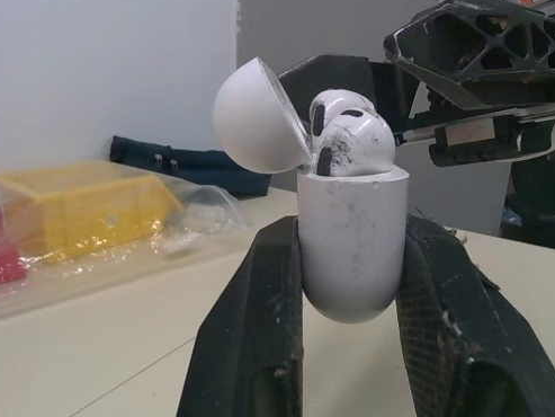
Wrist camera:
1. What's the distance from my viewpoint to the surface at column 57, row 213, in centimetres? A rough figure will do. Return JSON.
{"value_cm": 48}
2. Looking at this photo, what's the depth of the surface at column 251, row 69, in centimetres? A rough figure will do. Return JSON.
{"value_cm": 9}
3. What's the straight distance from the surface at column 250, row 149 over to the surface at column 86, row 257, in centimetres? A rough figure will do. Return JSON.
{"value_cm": 43}
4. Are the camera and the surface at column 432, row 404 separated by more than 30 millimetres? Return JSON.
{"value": true}
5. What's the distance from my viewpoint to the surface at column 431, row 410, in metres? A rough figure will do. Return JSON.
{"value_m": 0.07}
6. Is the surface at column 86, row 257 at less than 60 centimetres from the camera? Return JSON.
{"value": true}
